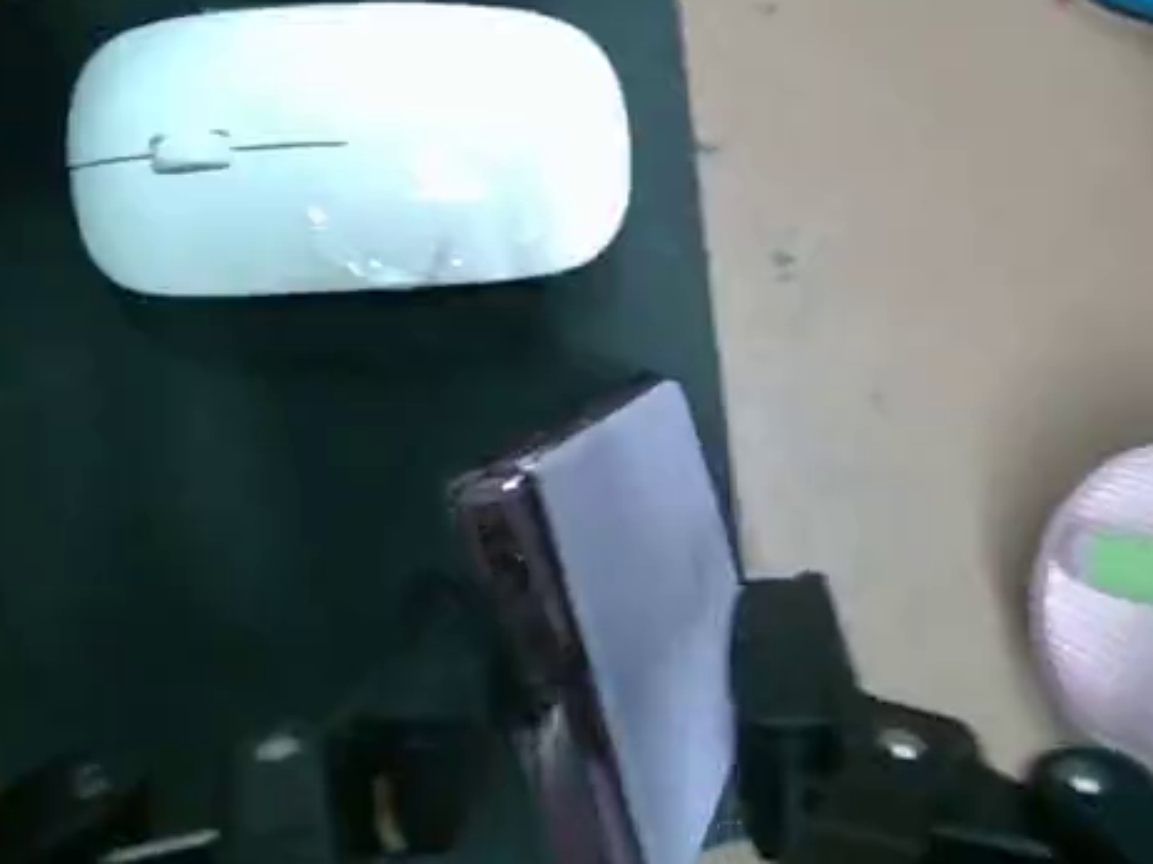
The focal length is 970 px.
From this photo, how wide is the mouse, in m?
0.056 m

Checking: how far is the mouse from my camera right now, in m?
0.188 m

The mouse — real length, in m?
0.111 m

